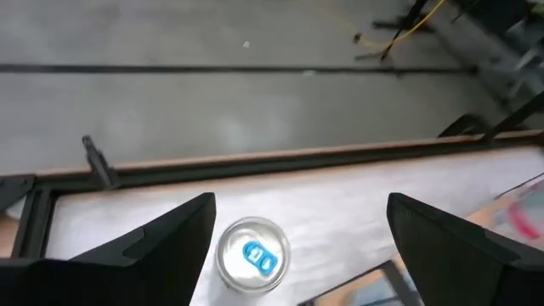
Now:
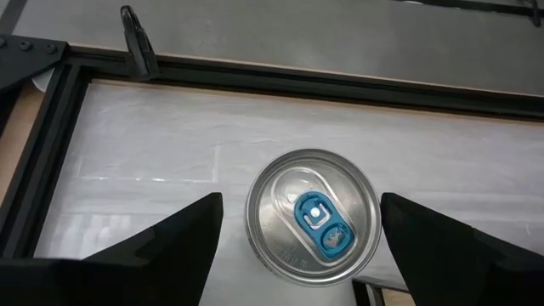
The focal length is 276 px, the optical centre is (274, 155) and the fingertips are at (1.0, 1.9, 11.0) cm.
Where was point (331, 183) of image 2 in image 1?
[262, 234]
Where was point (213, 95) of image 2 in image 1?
[168, 191]
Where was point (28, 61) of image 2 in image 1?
[3, 195]
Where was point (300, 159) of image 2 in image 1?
[242, 224]
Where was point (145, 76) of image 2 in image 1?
[110, 187]
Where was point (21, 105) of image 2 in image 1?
out of view
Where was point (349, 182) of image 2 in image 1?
[271, 232]
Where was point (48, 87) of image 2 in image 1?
[23, 212]
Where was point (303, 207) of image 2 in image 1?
[247, 250]
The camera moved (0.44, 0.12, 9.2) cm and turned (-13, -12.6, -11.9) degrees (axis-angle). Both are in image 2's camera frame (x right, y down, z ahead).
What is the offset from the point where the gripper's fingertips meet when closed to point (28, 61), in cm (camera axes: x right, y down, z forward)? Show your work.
Match in image 1: (3, 195)
Lens distortion: small
Without the rotation = (3, 195) rotated by (13, 12.6, 11.9) degrees = (103, 88)
Parallax in x = 103 − 28 = 75 px
Pixels from centre = 103 − 274 = -171 px
Depth = (focal length × move right − pixels from centre × move ahead) / parallax = (276 × 0.44 − (-171) × 9.2) / 75 = (121.44 − (-1573.2)) / 75 = 1694.64 / 75 = 22.6 cm
Right of the camera ≈ -20.4 cm
Down from the camera ≈ -7.8 cm
Offset = (right, down, depth) − fingertips = (-20.4, -7.8, 22.6) − (1.0, 1.9, 11.0) = (-21.4, -9.7, 11.6) cm
Would closing now pinch that exact spot? no
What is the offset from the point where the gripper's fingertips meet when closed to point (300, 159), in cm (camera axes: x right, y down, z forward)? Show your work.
Match in image 1: (242, 224)
Lens distortion: small
Without the rotation = (242, 224) rotated by (13, 12.6, 11.9) degrees = (296, 158)
Parallax in x = 296 − 300 = -4 px, too small to triangulate
Depth by eye ≈ 10.7 cm
Right of the camera = (x − centre x) × depth / focal length = (300 − 274) × 10.7 / 276 = 1.0 cm
Down from the camera = (y − centre y) × depth / focal length = (159 − 155) × 10.7 / 276 = 0.2 cm
Offset = (right, down, depth) − fingertips = (1.0, 0.2, 10.7) − (1.0, 1.9, 11.0) = (0.0, -1.7, -0.3) cm
Would closing now pinch that exact spot? maybe
